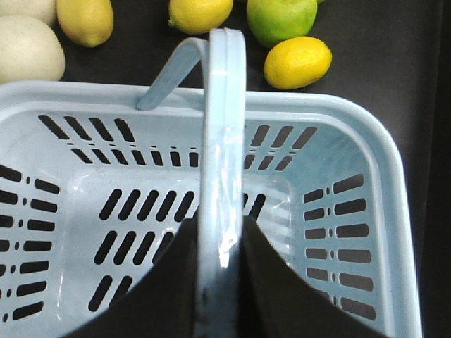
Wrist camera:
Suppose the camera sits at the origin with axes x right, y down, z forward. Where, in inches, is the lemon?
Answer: 3.6, -4.0, 15.0
